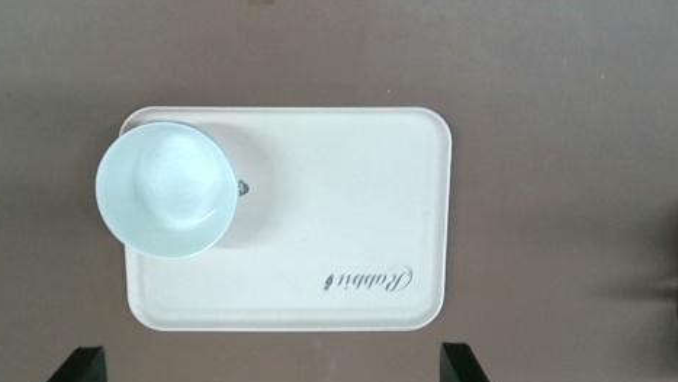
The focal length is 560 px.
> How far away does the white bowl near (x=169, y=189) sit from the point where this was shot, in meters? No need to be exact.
0.51 meters
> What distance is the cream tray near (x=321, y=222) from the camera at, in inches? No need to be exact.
21 inches
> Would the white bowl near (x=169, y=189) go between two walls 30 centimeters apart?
yes
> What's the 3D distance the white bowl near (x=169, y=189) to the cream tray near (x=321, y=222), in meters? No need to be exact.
0.15 meters
